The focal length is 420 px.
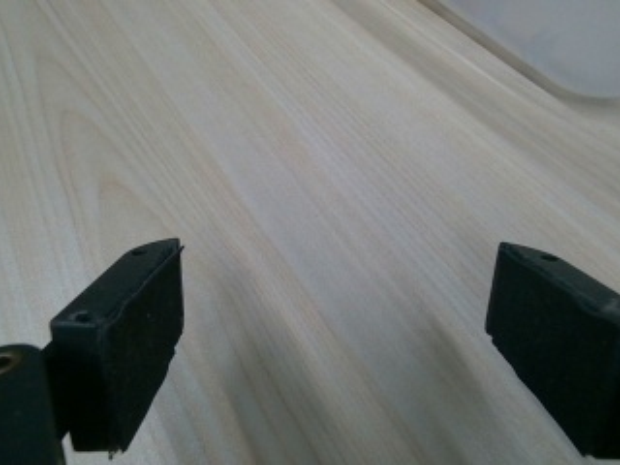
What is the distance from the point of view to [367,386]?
0.374ft

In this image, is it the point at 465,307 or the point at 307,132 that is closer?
the point at 465,307

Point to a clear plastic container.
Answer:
(582,37)

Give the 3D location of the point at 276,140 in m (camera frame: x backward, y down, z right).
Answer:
(-0.155, -0.034, -0.013)

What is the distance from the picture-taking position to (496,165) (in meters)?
0.15

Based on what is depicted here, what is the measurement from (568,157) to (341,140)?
3.08 inches

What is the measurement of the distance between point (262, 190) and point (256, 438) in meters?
0.08

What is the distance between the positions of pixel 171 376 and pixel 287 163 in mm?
79

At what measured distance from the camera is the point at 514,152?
14.9 cm

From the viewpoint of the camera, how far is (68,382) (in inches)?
2.39

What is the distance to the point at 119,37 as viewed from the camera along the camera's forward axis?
0.19 m

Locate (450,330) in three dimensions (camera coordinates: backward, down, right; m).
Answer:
(-0.121, 0.028, 0.040)

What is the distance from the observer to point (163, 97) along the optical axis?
0.549 ft

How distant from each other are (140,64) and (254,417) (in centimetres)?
15.0

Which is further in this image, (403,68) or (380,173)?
(403,68)

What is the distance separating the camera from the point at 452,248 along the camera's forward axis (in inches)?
5.23

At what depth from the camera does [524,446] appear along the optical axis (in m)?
0.11

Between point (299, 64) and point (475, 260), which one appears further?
point (299, 64)
